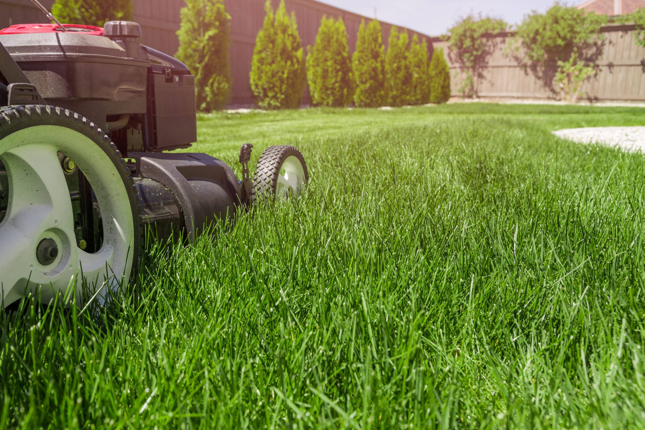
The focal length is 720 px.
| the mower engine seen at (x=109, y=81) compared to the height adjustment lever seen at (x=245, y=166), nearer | mower engine |
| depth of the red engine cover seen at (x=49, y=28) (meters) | 1.19 |
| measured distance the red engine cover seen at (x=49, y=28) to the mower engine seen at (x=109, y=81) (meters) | 0.15 |
